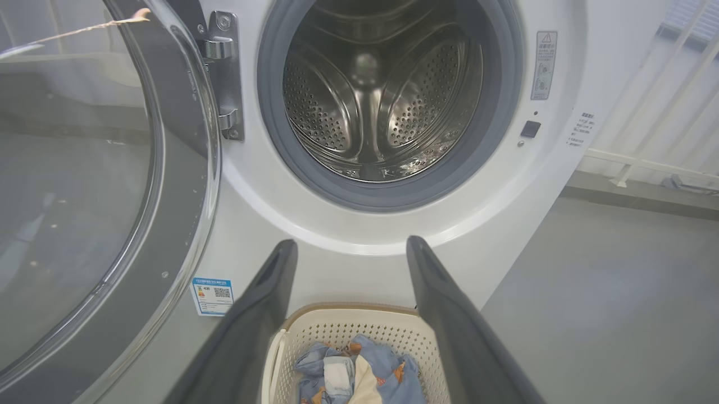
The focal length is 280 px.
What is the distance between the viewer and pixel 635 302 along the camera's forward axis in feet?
2.565

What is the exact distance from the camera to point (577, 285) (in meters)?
0.805

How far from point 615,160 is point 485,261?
1351 mm

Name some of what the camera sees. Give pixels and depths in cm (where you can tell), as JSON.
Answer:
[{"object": "basket", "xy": [348, 325], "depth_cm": 48.9}, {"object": "door", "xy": [85, 186]}]

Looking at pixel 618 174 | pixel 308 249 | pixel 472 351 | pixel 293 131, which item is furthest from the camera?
pixel 618 174

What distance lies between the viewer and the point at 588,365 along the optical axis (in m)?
0.591

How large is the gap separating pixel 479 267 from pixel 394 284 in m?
0.158

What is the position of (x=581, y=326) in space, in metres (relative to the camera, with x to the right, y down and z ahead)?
(0.556, 0.324, 0.679)

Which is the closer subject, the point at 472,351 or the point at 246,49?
the point at 472,351

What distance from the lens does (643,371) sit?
0.596 m

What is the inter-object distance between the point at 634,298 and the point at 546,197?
2.377 ft

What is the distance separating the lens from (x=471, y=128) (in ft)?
1.303

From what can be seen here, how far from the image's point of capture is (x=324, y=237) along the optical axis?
449mm

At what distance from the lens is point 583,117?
13.90 inches

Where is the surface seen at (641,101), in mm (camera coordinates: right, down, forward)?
(1221, -415, 1143)

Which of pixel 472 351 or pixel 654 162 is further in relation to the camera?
pixel 654 162

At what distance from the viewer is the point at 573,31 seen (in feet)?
0.981

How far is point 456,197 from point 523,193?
96mm
